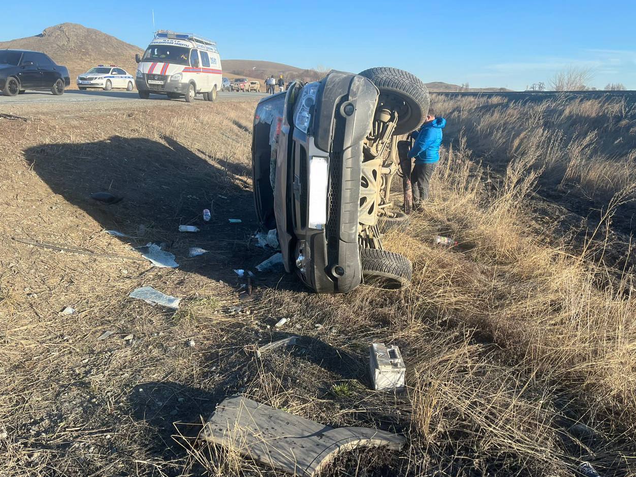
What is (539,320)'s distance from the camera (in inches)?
134

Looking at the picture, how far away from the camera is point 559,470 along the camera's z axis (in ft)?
7.12

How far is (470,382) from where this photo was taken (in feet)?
9.17

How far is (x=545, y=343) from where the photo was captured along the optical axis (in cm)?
313

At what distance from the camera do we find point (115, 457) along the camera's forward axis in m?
2.18

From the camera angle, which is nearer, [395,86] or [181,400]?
[181,400]

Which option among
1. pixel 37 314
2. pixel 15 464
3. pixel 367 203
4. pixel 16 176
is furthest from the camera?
pixel 16 176

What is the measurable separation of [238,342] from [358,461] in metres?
1.39

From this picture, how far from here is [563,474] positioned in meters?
2.17

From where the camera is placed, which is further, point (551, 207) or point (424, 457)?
point (551, 207)

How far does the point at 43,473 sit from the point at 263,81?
7382cm

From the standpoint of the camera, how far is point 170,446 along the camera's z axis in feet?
7.42

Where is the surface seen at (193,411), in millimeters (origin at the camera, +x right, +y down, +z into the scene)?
(-757, 1051, 2536)

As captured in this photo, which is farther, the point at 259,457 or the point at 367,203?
the point at 367,203

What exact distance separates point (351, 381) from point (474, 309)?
57.5 inches

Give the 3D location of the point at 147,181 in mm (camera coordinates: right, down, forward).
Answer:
(-2805, -932, 6886)

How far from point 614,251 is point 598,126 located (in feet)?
34.4

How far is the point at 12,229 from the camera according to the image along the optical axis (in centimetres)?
427

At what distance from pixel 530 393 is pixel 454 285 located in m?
1.47

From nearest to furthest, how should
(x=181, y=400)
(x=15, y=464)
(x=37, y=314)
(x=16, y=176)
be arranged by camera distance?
(x=15, y=464)
(x=181, y=400)
(x=37, y=314)
(x=16, y=176)

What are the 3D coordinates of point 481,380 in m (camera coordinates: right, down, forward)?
(1.10, 0.96, 2.83)

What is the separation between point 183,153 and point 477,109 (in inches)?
726

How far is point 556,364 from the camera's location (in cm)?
297
